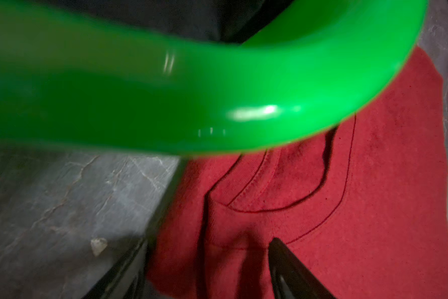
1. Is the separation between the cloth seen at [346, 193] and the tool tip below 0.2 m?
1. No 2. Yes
2
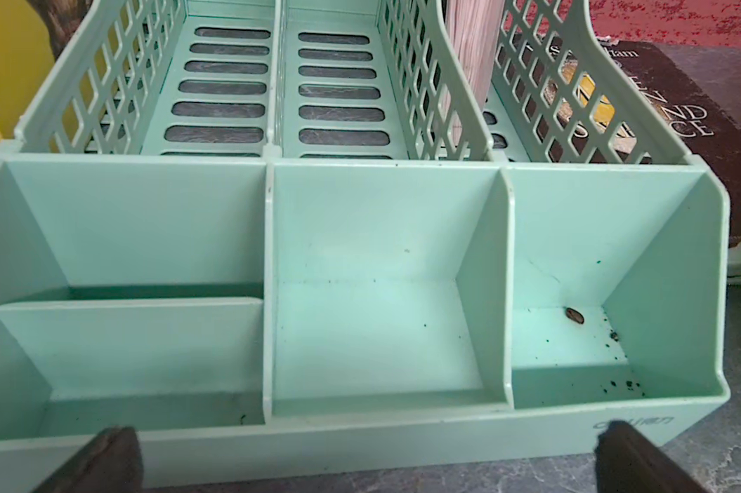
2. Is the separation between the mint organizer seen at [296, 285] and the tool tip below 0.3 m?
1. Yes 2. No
1
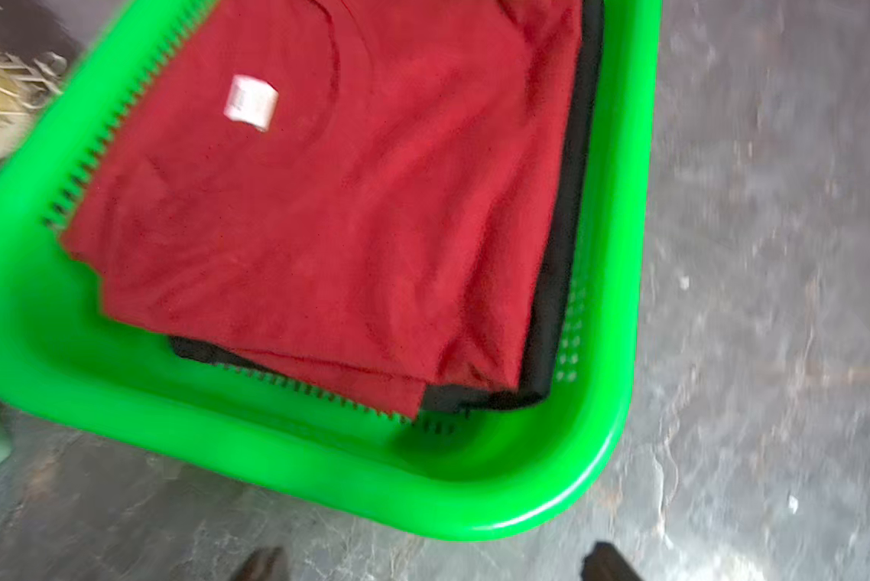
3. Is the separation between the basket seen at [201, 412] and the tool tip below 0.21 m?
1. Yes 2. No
1
